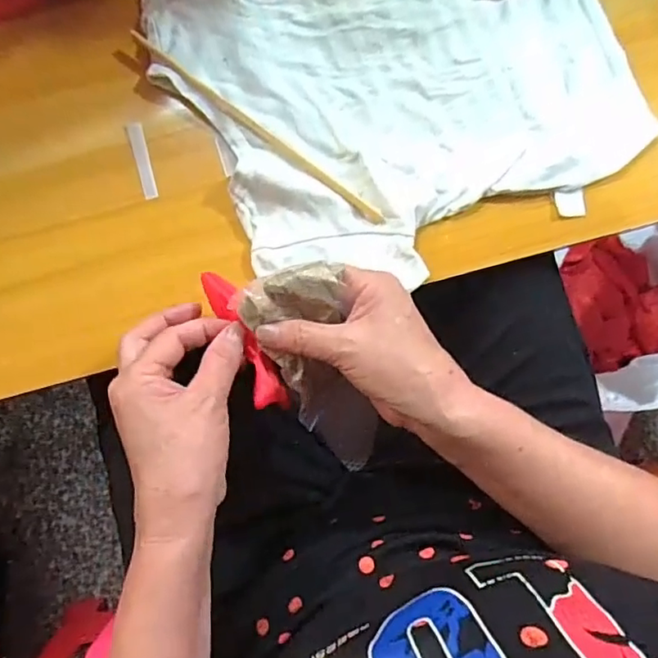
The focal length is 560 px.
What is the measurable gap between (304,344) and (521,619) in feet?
0.575

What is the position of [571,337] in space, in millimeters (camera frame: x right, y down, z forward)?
(193, 7, 446)

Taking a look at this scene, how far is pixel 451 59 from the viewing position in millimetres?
422

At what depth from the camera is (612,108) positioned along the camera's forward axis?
1.368ft

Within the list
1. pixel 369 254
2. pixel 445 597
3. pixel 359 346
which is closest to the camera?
pixel 445 597

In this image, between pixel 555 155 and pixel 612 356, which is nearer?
pixel 555 155

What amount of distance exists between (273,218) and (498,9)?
0.786 ft

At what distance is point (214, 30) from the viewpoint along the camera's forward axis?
421mm

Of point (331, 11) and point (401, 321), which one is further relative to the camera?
point (331, 11)

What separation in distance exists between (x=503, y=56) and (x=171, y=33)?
0.250 m

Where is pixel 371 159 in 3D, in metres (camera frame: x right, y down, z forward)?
(0.030, -0.122, 0.404)

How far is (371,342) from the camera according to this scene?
310 millimetres

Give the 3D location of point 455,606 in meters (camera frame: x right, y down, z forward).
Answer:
(0.053, 0.117, 0.237)

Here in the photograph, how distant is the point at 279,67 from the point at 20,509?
78.9cm

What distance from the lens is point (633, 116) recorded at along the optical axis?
1.367ft

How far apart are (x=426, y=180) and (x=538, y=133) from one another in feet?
0.306

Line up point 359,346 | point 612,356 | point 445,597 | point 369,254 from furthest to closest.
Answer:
point 612,356 → point 369,254 → point 359,346 → point 445,597

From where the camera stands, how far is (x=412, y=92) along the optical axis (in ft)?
1.374

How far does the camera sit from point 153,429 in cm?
30.0

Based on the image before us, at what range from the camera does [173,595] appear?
0.287 m

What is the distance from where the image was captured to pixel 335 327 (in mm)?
318

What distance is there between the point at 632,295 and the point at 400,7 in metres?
0.572

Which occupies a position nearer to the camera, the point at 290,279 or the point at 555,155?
the point at 290,279
